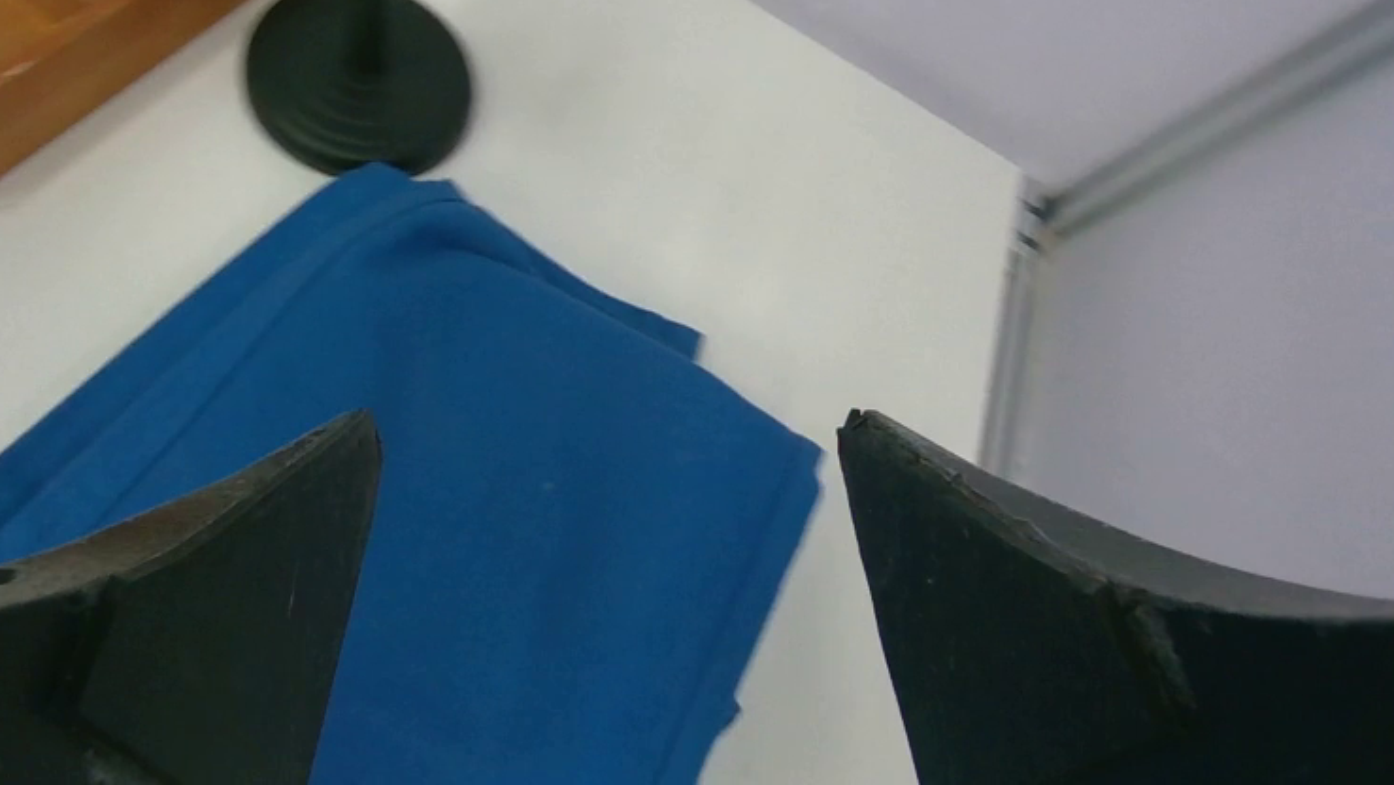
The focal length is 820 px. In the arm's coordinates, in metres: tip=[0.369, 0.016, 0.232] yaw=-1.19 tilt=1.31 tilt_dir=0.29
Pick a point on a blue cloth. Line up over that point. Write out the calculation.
Blue cloth: pixel (446, 502)
Where the gripper would land: (446, 560)
Error right in the image ≈ -0.002 m
Error up in the image ≈ 0.021 m
Image right, in the arm's axes = (cos(yaw), sin(yaw)) = (cos(-1.19), sin(-1.19)) = (0.372, -0.928)
Image up, in the arm's axes = (-sin(yaw), cos(yaw)) = (0.928, 0.372)
Move = error right · image right + error up · image up = -0.002 · (0.372, -0.928) + 0.021 · (0.928, 0.372) = (0.019, 0.010) m
Goal = tip + move = (0.369, 0.016) + (0.019, 0.010) = (0.388, 0.026) m
Distance to move = √(0.019² + 0.010²) = 0.021 m
Already lined up (within 0.02 m)? 0.021 ≥ 0.02, so no
